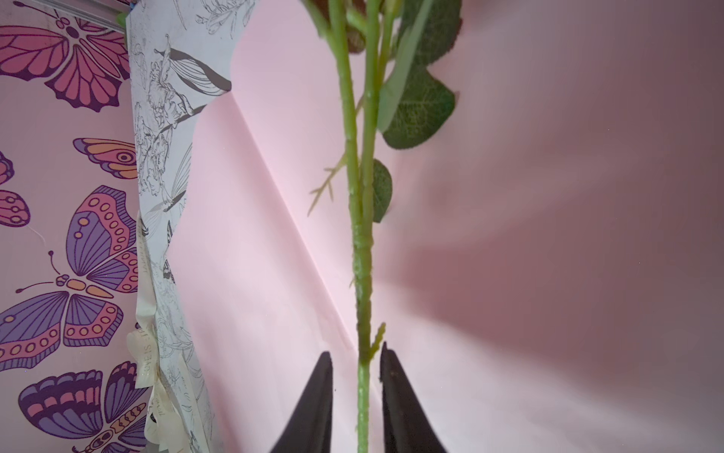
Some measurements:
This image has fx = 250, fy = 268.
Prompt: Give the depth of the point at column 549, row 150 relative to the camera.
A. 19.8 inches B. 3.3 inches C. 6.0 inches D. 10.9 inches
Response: B

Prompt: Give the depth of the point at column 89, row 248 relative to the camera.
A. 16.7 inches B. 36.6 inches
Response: A

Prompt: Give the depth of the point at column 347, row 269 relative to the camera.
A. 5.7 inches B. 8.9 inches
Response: A

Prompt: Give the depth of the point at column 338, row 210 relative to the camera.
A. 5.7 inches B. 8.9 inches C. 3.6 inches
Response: A

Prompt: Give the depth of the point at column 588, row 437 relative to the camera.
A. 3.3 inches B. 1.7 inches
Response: A

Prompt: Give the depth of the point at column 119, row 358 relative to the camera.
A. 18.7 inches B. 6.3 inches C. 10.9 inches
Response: A

